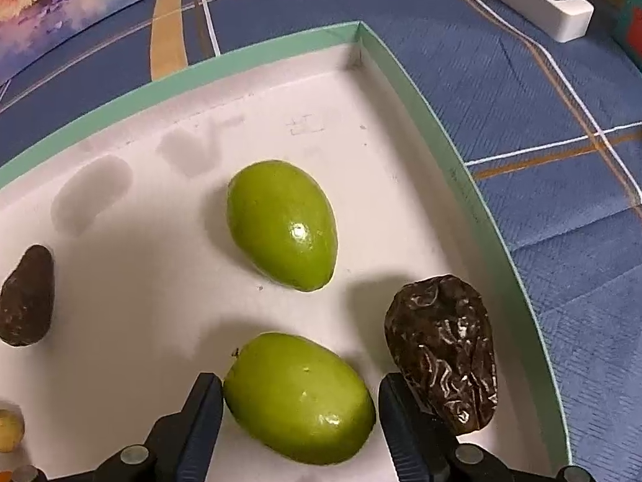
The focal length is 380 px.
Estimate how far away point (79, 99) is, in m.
0.22
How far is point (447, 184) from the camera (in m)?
0.14
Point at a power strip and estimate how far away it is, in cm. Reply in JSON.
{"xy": [559, 22], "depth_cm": 17.1}
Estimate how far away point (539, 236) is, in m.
0.14
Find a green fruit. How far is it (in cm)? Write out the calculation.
Location: (291, 391)
Edges: (234, 363), (367, 436)
Apparent size = √((367 - 234)² + (436 - 363)²) = 152 px
Physical size ≈ 4.7 cm
Distance from the camera = focal length · physical size / apparent size = 380 · 4.7 / 152 = 11.8 cm
